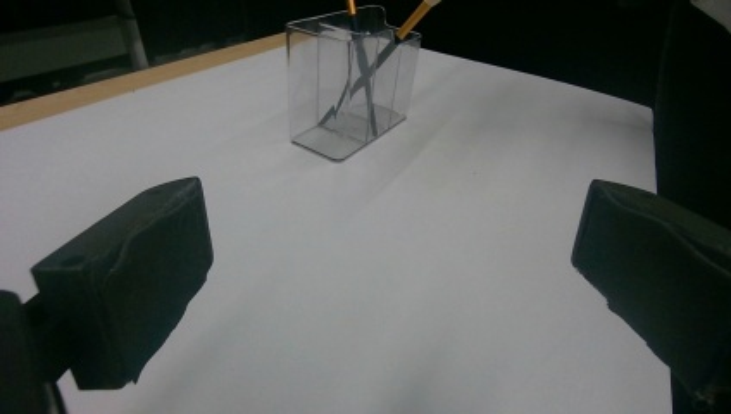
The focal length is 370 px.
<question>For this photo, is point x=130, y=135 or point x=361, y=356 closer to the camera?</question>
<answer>point x=361, y=356</answer>
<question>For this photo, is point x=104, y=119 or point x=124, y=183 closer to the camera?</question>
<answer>point x=124, y=183</answer>
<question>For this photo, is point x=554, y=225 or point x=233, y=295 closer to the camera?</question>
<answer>point x=233, y=295</answer>
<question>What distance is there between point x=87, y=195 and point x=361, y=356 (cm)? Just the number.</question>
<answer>22</answer>
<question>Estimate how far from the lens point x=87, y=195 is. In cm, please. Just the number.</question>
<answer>26</answer>
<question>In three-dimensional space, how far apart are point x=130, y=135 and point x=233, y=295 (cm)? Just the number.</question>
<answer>21</answer>
